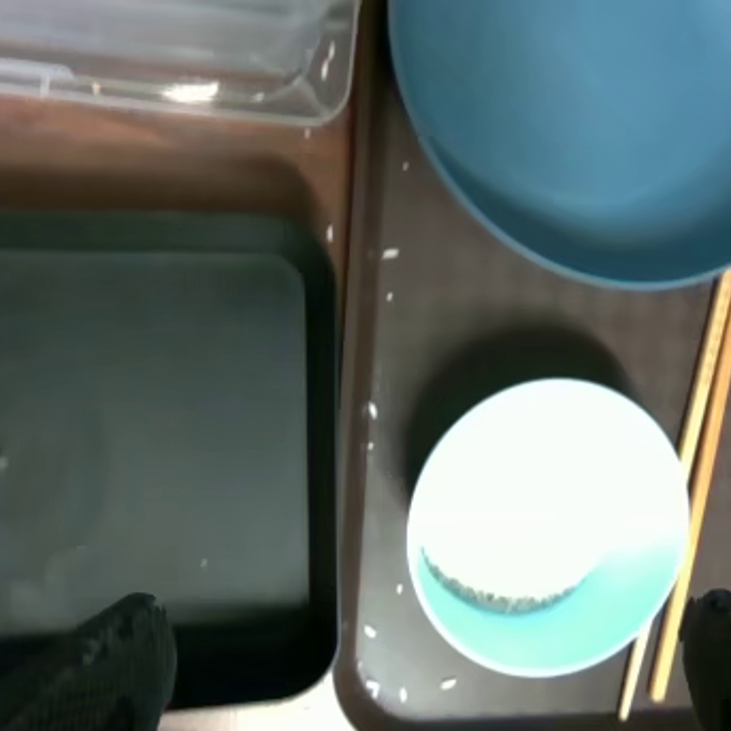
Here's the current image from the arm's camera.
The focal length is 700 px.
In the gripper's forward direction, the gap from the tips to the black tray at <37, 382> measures 17.7 cm.
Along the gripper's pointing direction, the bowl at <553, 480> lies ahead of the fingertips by 19.4 cm.
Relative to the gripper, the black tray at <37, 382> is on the left.
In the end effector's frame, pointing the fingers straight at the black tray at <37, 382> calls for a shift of 15.4 cm to the left and 4.8 cm down.
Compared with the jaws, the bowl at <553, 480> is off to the right.
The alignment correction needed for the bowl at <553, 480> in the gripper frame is 6.0 cm to the right and 10.6 cm down.
